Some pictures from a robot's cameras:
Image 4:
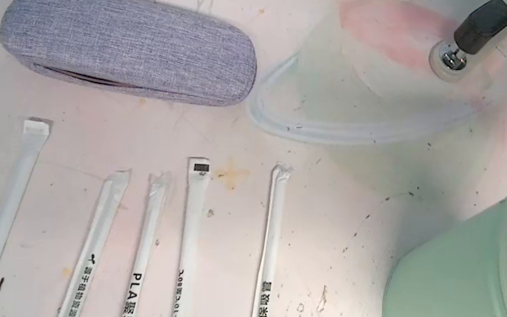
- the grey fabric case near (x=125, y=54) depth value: 317 mm
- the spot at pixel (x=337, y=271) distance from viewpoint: 315 mm
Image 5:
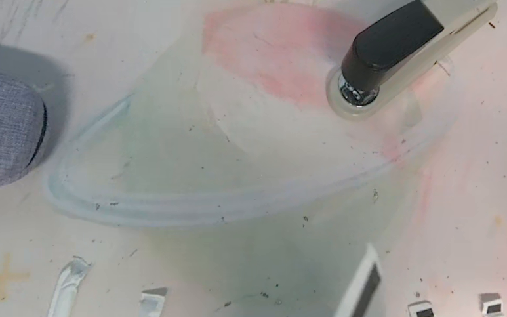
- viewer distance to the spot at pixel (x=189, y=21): 316 mm
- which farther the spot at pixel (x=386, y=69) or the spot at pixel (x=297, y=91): the spot at pixel (x=297, y=91)
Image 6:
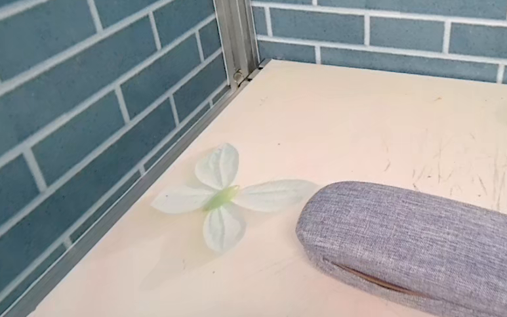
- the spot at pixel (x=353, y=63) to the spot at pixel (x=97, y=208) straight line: 296 mm
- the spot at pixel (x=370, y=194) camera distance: 259 mm
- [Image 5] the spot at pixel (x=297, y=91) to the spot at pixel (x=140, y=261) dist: 133 mm
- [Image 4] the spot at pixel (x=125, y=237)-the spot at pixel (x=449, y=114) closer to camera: the spot at pixel (x=125, y=237)
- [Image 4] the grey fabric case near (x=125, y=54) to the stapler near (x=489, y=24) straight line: 285 mm
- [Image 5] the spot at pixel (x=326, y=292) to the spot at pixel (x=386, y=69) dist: 128 mm
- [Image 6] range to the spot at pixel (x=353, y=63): 507 mm
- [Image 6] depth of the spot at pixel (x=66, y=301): 292 mm
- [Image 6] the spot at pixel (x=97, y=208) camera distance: 417 mm
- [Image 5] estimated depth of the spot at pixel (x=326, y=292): 268 mm
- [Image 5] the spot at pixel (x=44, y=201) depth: 293 mm
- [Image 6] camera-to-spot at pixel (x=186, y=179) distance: 358 mm
